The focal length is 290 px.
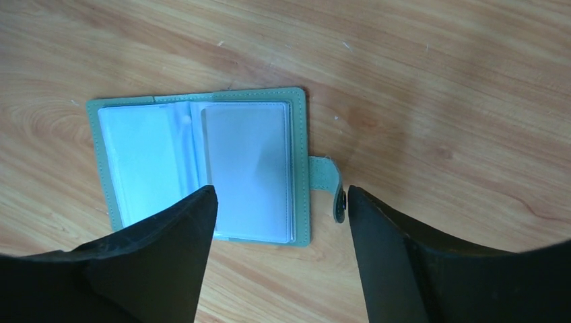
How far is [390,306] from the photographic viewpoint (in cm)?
9.1

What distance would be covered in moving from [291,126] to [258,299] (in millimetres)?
136

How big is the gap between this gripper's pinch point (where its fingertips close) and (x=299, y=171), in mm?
36

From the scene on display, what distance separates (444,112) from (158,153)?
17.8cm

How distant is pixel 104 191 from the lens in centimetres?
22.0

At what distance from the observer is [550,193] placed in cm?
15.2

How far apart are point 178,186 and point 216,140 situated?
47mm

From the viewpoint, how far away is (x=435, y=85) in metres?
0.153

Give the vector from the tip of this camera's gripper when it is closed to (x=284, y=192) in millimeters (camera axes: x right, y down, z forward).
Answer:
(7, 3, 35)

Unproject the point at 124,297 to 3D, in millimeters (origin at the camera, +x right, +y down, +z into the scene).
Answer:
(-36, 31, 65)

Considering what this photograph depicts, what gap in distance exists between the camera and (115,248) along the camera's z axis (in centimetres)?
7.2

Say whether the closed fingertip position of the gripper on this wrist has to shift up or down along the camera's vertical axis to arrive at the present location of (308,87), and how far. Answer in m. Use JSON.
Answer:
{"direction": "up", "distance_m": 0.061}

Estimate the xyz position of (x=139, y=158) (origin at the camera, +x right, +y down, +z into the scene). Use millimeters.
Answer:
(-100, -1, 201)

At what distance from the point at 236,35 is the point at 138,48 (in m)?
0.070

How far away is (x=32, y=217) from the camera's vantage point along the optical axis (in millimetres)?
259

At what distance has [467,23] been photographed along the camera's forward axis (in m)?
0.142

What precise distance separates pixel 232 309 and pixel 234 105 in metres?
0.162

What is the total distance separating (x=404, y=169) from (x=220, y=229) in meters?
0.127

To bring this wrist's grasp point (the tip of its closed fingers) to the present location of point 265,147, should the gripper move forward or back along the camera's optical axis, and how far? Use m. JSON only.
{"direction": "forward", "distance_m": 0.029}

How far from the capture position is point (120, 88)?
0.201 m

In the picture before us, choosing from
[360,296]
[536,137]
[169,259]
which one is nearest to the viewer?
[169,259]

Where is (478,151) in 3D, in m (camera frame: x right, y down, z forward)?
(0.107, -0.005, 0.156)

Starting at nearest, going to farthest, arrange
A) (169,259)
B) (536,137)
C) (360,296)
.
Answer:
(169,259)
(536,137)
(360,296)

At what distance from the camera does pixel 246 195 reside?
0.191 meters

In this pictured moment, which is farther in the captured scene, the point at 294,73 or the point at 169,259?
the point at 294,73

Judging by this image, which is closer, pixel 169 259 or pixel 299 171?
pixel 169 259

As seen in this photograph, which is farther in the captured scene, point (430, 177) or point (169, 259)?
point (430, 177)
